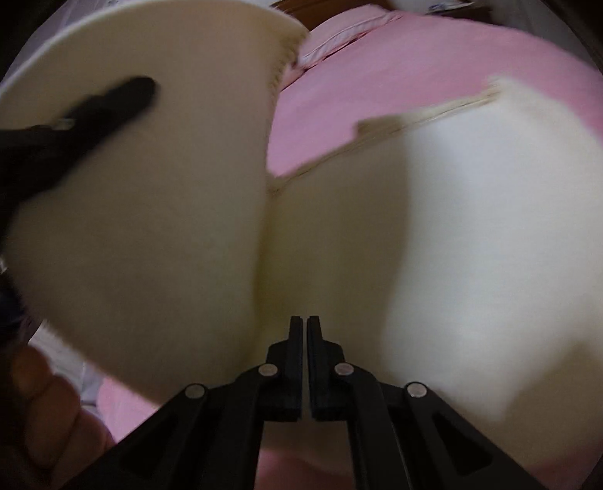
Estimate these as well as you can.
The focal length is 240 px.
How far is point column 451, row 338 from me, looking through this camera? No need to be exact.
0.10 m.

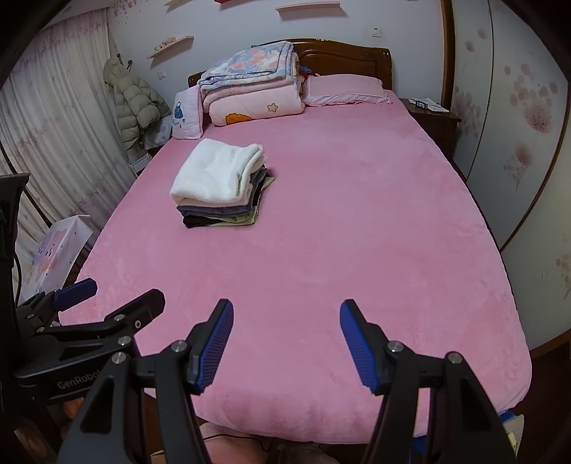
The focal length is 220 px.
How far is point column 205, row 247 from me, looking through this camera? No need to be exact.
0.65 m.

